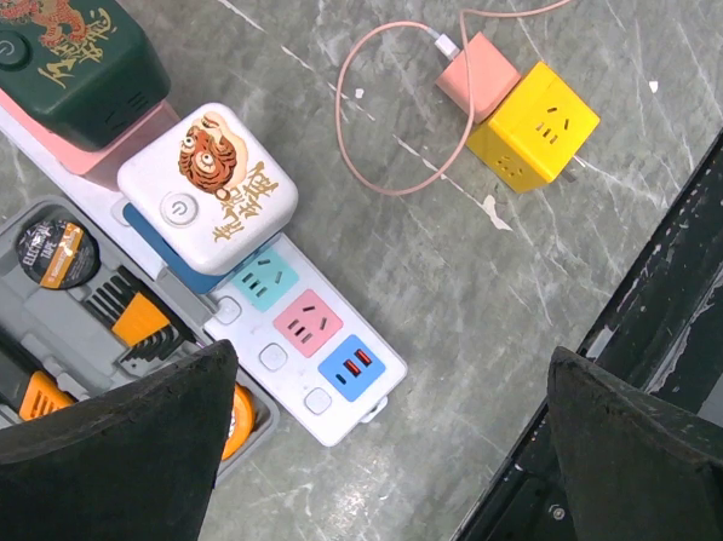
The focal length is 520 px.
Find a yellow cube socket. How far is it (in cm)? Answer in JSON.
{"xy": [526, 142], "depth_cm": 34.3}
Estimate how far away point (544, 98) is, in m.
0.344
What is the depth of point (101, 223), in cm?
31.6
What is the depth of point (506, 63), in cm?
35.1
